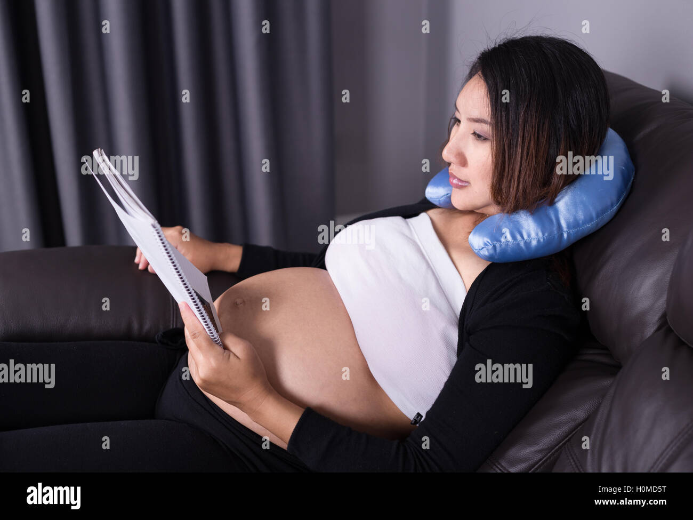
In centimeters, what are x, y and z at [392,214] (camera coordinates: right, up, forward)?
(10, 10, 125)

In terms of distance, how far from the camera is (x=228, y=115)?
6.81 feet

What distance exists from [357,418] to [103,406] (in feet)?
1.60

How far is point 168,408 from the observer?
1065 mm

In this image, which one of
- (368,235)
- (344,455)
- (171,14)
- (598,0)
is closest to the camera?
(344,455)

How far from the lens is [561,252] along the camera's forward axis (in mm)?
1026

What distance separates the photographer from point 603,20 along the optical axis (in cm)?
136

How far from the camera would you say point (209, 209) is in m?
2.11

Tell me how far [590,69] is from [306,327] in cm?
65

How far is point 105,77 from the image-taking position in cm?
194

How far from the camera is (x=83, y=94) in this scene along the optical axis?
1.93 meters

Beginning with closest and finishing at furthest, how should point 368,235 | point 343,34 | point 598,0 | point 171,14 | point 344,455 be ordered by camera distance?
1. point 344,455
2. point 368,235
3. point 598,0
4. point 171,14
5. point 343,34

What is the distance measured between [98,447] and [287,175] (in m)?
1.46

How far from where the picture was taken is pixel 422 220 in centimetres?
117

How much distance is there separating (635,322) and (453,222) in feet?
1.35

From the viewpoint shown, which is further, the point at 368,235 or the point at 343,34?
the point at 343,34

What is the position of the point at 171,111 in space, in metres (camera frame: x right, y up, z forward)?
(-0.61, 0.52, 2.05)

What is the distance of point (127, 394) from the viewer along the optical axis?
3.67ft

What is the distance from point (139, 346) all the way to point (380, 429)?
518 mm

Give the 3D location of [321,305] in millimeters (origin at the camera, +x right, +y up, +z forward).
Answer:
(-46, -86, 1087)

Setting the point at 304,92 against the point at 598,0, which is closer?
the point at 598,0

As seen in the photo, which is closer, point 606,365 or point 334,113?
point 606,365

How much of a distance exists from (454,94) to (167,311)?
1.44 meters
